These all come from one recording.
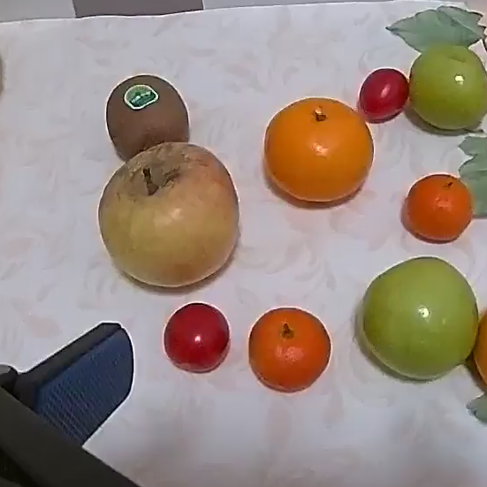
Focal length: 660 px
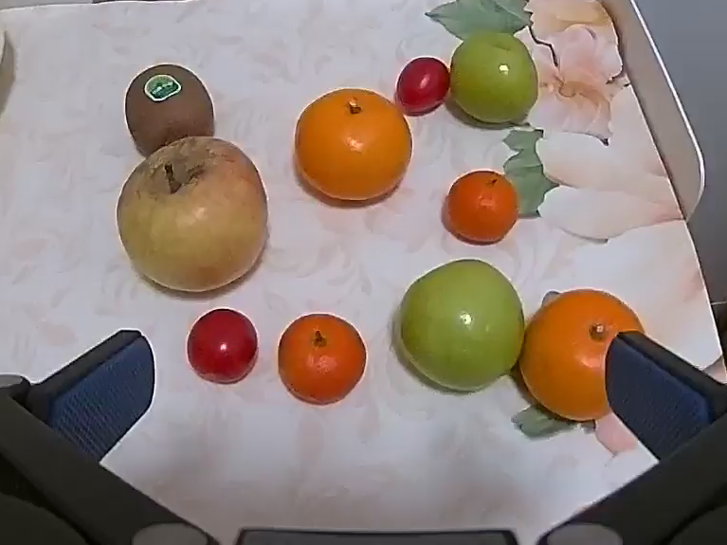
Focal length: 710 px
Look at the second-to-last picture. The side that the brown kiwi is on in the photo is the left.
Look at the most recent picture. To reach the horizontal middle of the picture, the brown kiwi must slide right.
